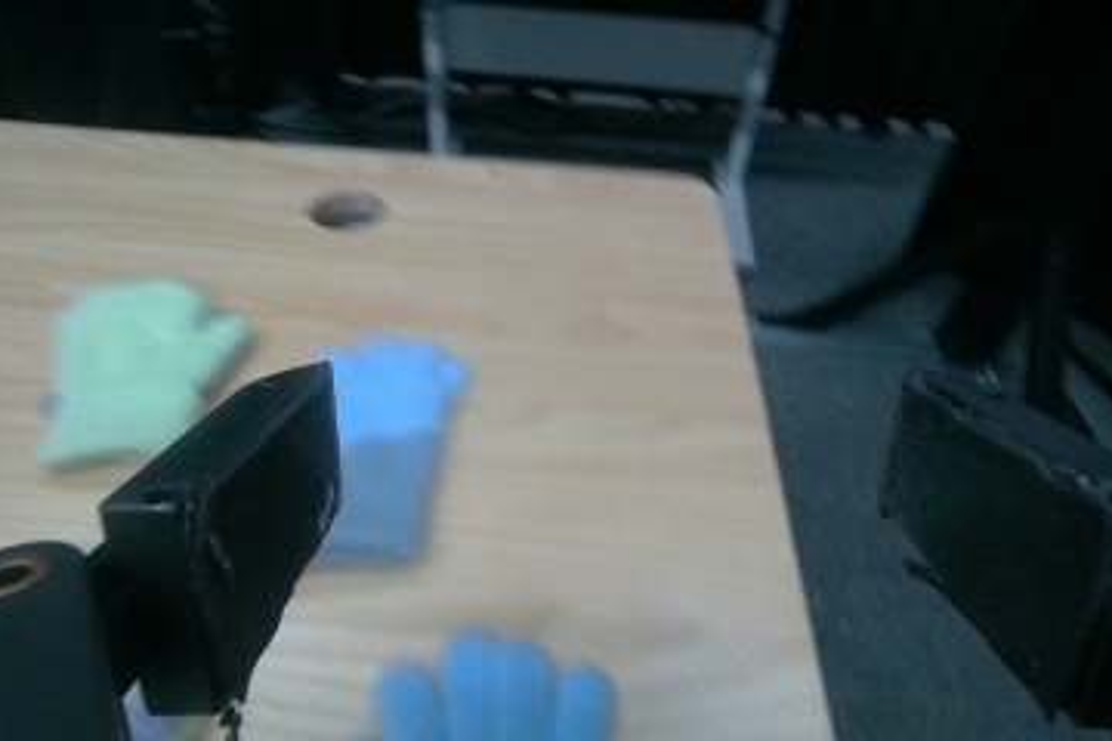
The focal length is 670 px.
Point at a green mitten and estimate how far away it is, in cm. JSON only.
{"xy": [149, 347], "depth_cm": 30.8}
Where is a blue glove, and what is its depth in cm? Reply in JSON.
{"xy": [505, 702], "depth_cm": 21.2}
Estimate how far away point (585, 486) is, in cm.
28.7
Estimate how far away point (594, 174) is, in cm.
49.5
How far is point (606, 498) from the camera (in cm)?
28.3
